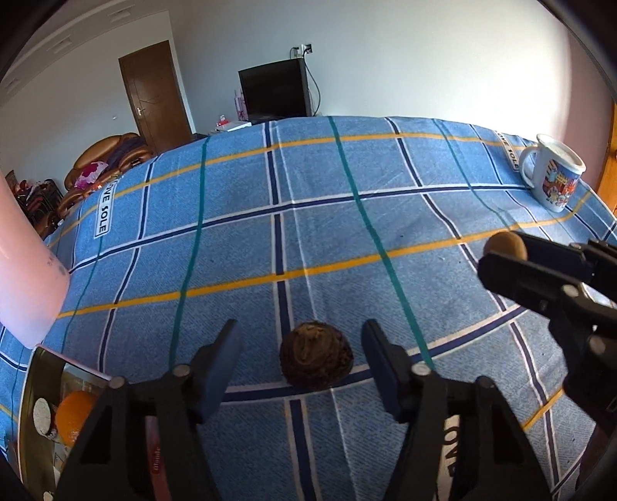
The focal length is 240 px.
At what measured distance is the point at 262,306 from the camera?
152mm

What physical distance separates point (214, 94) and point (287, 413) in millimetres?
3247

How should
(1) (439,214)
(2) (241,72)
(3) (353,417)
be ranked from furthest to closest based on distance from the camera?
(2) (241,72)
(1) (439,214)
(3) (353,417)

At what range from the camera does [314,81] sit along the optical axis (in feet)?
3.878

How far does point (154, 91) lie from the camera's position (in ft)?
8.103

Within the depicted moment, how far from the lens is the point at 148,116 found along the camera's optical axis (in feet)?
8.740

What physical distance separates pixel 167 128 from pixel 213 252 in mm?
4231

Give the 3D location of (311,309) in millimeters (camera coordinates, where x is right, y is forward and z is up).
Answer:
(6, 147, -29)

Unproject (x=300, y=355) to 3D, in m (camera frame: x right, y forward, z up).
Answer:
(-0.001, 0.108, -0.045)

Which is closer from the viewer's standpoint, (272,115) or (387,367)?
(387,367)

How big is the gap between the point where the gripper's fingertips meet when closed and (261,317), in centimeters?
3.0

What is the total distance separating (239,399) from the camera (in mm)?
111

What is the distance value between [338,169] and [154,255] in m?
0.206

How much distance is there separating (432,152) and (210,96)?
3196mm

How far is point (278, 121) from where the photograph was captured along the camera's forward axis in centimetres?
25.1

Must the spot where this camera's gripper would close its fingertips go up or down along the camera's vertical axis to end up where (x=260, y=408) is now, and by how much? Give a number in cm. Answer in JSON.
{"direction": "down", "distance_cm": 4.2}

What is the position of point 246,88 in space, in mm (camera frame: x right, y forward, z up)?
(-441, 1463, 1400)

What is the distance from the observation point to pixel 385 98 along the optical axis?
3.145 ft

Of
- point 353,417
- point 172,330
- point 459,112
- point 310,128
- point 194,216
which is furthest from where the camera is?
point 459,112

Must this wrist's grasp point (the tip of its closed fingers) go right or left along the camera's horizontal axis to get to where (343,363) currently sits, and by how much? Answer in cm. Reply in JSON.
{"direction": "right", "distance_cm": 2.1}

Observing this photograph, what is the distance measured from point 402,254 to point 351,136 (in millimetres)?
157

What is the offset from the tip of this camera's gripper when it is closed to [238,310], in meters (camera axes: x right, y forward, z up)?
(-0.042, 0.021, 0.004)

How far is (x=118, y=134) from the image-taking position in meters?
2.427

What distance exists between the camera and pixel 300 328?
117 millimetres

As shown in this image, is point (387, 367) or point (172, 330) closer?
point (387, 367)

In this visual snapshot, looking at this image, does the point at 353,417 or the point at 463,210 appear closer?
the point at 353,417

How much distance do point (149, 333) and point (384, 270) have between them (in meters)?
0.179
